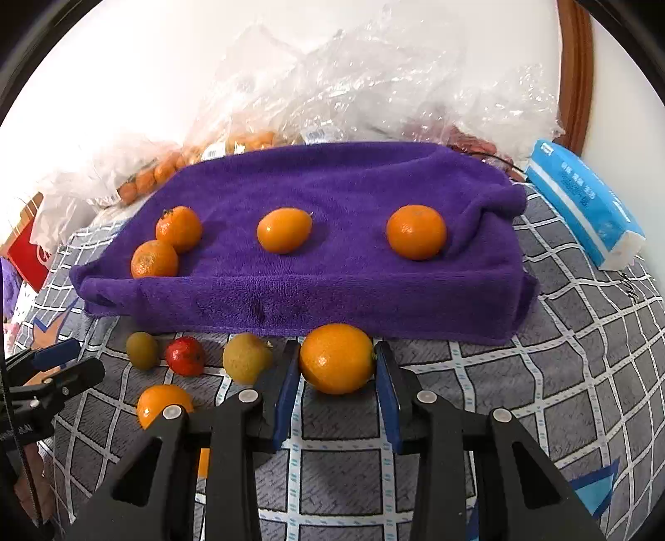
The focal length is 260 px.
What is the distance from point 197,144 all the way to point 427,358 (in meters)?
0.438

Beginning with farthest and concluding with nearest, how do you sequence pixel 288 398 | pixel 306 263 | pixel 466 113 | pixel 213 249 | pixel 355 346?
pixel 466 113 → pixel 213 249 → pixel 306 263 → pixel 355 346 → pixel 288 398

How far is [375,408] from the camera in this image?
11.2cm

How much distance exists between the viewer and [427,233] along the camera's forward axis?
15.4 cm

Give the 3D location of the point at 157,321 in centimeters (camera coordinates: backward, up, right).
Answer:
(-14.0, -2.5, -12.1)

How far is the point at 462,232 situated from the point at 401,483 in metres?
0.156

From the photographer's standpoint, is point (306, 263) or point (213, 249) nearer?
point (306, 263)

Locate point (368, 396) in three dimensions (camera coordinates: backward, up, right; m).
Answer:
(-0.116, -0.056, 0.015)

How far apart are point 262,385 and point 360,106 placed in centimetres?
29.8

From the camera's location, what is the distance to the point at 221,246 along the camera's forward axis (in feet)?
0.655

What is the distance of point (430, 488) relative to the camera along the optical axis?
0.042 m

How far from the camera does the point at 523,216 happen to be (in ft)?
0.653

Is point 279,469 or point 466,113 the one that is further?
point 466,113

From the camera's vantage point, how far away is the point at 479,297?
0.384ft

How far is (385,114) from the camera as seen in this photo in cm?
25.1

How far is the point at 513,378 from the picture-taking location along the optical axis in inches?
4.20

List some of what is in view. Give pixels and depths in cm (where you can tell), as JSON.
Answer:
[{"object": "orange", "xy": [164, 403]}, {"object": "purple towel", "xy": [315, 199], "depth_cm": 23.0}, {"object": "blue tissue pack", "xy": [582, 204]}, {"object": "small green fruit", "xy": [142, 349], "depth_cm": 12.4}, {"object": "red box", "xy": [25, 254]}, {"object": "yellow-green fruit", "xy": [245, 357], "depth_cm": 11.5}]

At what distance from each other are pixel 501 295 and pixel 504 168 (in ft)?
0.822
